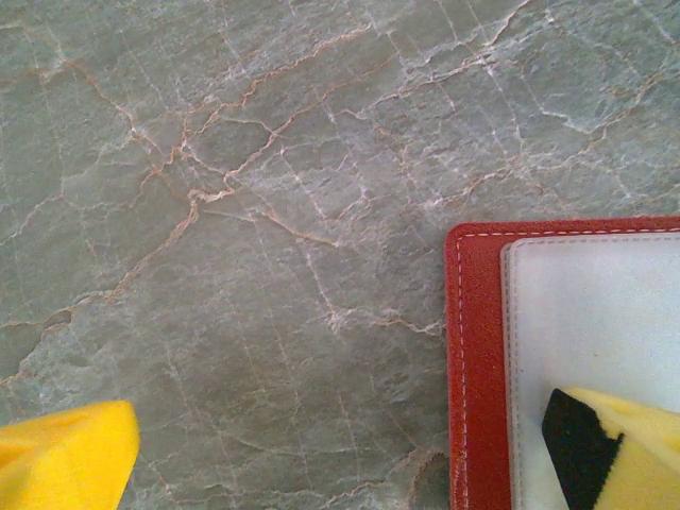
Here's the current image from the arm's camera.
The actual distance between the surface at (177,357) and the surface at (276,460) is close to 0.041m.
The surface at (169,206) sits 0.123m from the camera.
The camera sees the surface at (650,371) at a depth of 0.091m.
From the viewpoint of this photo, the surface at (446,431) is 0.106m away.
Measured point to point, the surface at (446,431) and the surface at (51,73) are 0.160m apart.
